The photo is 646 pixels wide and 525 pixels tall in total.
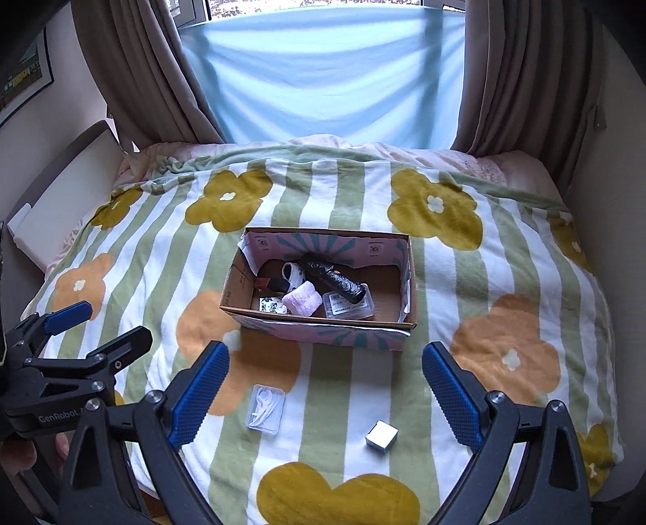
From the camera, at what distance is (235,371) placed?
14.93 inches

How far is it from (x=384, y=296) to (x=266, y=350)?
0.233m

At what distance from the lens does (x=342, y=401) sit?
36.0cm

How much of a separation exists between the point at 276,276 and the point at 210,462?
1.198 feet

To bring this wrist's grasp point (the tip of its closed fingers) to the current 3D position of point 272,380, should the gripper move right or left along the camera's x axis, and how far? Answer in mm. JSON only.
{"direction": "left", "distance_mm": 81}

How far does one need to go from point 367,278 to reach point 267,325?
0.211 meters

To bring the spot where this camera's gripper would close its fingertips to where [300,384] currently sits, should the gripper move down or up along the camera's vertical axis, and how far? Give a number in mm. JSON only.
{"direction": "down", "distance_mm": 145}

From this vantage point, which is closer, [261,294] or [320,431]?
[320,431]

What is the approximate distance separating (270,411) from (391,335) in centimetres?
22.2

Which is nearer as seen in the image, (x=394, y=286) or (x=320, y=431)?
(x=320, y=431)

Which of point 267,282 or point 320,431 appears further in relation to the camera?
point 267,282

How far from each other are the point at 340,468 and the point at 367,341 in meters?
0.212

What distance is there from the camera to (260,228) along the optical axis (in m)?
0.440

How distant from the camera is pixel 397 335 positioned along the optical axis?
33.9cm

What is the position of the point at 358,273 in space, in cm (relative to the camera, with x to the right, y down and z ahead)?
(7.3, 0.1, 48.1)

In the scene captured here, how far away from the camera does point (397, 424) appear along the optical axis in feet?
1.083

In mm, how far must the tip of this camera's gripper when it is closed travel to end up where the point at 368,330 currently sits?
221

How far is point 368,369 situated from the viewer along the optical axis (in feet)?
1.283

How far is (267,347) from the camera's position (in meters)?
0.408

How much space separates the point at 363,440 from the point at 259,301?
0.986 ft

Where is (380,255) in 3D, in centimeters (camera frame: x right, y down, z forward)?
(11.0, -3.2, 45.4)

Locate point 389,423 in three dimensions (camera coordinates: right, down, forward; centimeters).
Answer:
(11.0, 24.0, 33.3)

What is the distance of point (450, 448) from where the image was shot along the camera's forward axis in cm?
27.8

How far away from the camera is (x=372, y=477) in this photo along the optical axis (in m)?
0.275

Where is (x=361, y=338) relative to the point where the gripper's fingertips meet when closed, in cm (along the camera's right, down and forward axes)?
(6.0, 6.3, 23.6)
